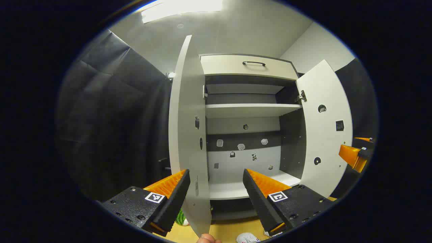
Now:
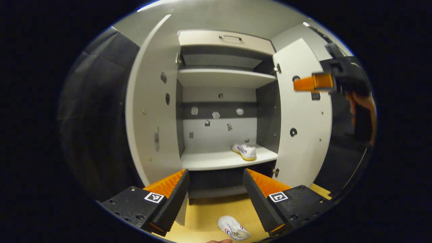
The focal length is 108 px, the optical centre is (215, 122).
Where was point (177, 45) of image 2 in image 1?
[201, 74]
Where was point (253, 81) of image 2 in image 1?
[277, 110]
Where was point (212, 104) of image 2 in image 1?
[237, 136]
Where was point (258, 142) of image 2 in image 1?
[281, 168]
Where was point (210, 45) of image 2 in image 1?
[235, 74]
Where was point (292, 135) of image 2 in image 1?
[316, 163]
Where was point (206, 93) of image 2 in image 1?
[231, 125]
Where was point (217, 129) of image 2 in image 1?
[242, 160]
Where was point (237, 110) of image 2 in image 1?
[262, 141]
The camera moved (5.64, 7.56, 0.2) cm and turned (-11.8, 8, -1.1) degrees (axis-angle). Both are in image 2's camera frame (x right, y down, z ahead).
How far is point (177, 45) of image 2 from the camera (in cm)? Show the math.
Same point in image 1: (201, 74)
Lens distortion: too large to triangulate
Depth by eye ≈ 29.9 cm
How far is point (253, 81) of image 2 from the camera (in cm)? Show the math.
Same point in image 1: (277, 110)
Lens distortion: too large to triangulate
Depth by eye ≈ 47.6 cm
